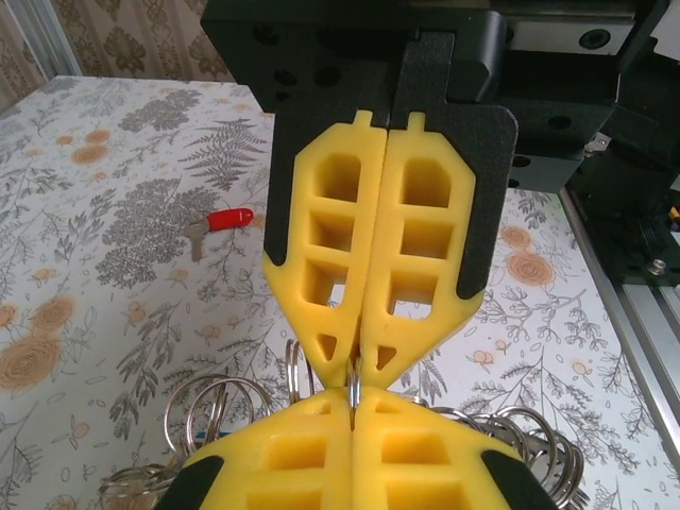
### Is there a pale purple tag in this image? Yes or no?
No.

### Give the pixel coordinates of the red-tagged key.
(218, 221)

